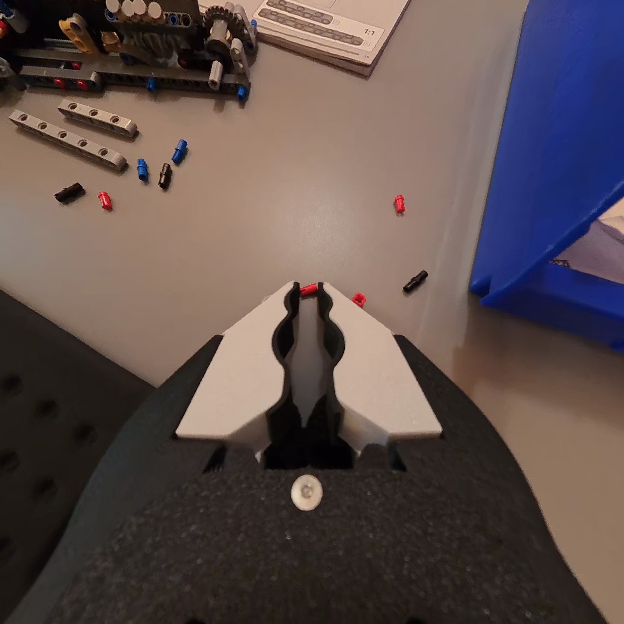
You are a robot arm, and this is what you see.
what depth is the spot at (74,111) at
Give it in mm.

~176 millimeters.

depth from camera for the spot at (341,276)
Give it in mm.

~157 millimeters.

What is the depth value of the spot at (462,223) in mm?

~167 millimeters.

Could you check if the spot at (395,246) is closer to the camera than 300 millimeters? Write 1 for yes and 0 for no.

1

